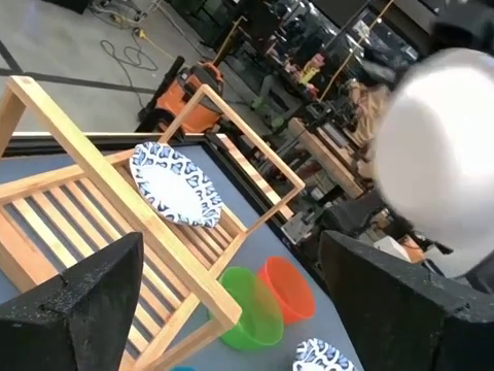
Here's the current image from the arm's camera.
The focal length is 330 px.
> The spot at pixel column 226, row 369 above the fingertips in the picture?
No.
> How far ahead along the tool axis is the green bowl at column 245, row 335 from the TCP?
It's 257 millimeters.
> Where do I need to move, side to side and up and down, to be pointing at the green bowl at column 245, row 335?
Slide 48 millimeters right and 283 millimeters down.
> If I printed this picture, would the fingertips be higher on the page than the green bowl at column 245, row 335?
Yes.
